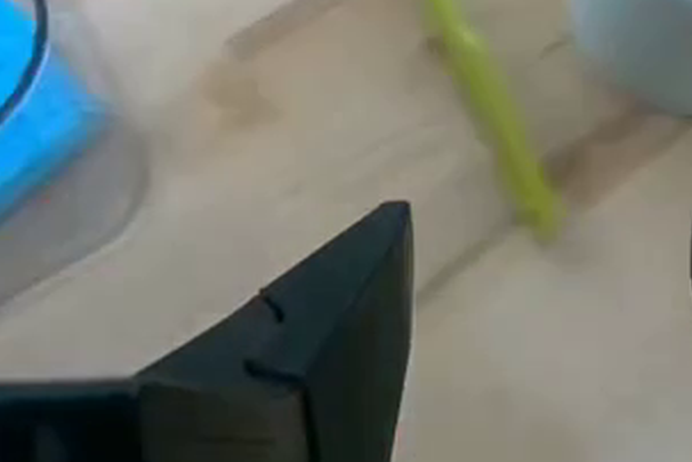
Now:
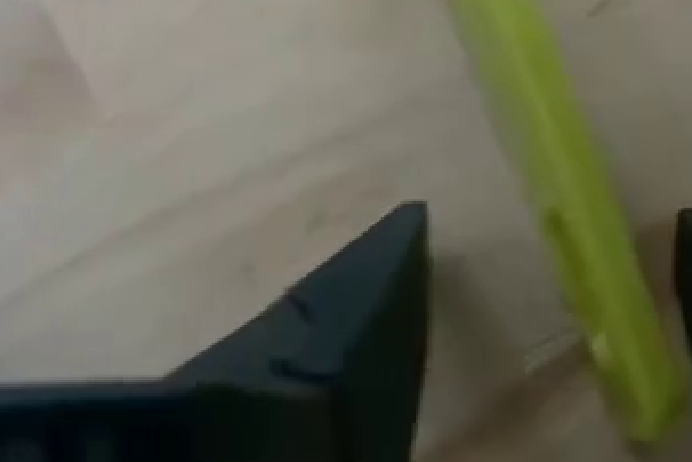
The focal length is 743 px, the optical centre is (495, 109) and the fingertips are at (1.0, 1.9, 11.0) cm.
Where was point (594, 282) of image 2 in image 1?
[526, 185]
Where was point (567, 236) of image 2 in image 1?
[514, 168]
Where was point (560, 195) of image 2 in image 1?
[509, 147]
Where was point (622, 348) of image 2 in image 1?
[537, 203]
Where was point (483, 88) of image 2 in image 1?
[468, 108]
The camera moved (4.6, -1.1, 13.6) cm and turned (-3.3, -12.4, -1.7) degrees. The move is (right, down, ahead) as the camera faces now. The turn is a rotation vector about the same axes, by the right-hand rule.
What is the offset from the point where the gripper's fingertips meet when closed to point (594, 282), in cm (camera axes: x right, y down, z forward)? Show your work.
Same point in image 1: (526, 185)
Lens distortion: small
Corrected for the turn = (526, 185) rotated by (3.3, 12.4, 1.7) degrees = (689, 147)
Disparity in y = 147 − 282 = -135 px
Pixels from centre = 147 − 109 = 38 px
Depth = (focal length × move down − pixels from centre × move ahead) / disparity = (743 × (-1.1) − 38 × 13.6) / (-135) = (-817.3 − 516.8) / (-135) = -1334.1 / (-135) = 9.9 cm
Right of the camera = (x − centre x) × depth / focal length = (594 − 495) × 9.9 / 743 = 1.3 cm
Down from the camera = (y − centre y) × depth / focal length = (282 − 109) × 9.9 / 743 = 2.3 cm
From the fingertips = (right, down, depth) − fingertips = (1.3, 2.3, 9.9) − (1.0, 1.9, 11.0) = (0.3, 0.4, -1.1) cm
If I closed now, would that point be between the fingertips? yes
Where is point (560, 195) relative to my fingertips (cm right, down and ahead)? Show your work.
Same point in image 1: (509, 147)
Lens distortion: small
Corrected for the turn = (509, 147) rotated by (3.3, 12.4, 1.7) degrees = (672, 107)
Disparity in x = 672 − 560 = 112 px
Pixels from centre = 672 − 495 = 177 px
Depth = (focal length × move right − pixels from centre × move ahead) / disparity = (743 × 4.6 − 177 × 13.6) / 112 = (3417.8 − 2407.2) / 112 = 1010.6 / 112 = 9.0 cm
Right of the camera = (x − centre x) × depth / focal length = (560 − 495) × 9.0 / 743 = 0.8 cm
Down from the camera = (y − centre y) × depth / focal length = (195 − 109) × 9.0 / 743 = 1.0 cm
From the fingertips = (right, down, depth) − fingertips = (0.8, 1.0, 9.0) − (1.0, 1.9, 11.0) = (-0.2, -0.9, -2.0) cm
If I closed now, would that point be between the fingertips? maybe
